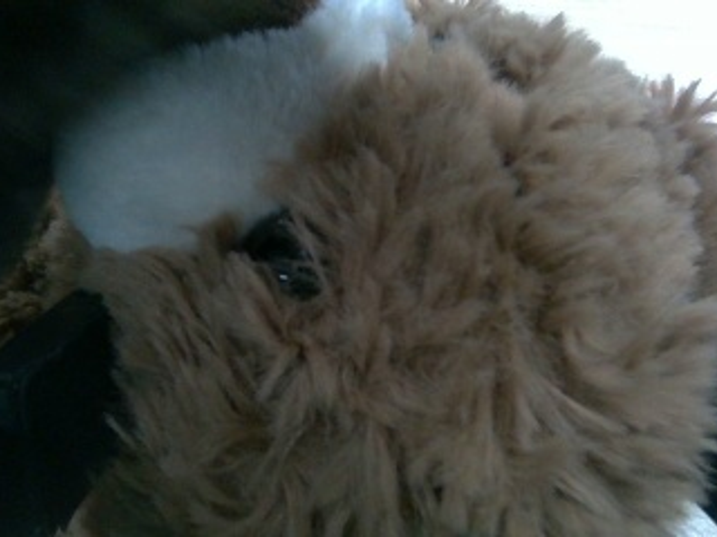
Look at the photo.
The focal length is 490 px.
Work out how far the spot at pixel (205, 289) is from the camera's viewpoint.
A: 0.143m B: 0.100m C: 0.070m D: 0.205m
C
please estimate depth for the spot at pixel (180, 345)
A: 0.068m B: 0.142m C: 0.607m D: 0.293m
A
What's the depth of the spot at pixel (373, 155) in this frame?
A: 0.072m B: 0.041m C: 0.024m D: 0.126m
A
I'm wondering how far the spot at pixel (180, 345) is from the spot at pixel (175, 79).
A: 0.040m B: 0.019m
A
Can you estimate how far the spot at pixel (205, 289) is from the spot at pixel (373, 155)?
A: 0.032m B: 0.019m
A
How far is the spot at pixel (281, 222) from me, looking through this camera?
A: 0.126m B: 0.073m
B
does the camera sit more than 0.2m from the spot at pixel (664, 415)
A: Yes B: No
B
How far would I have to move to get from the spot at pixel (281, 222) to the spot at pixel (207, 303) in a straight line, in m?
0.016m
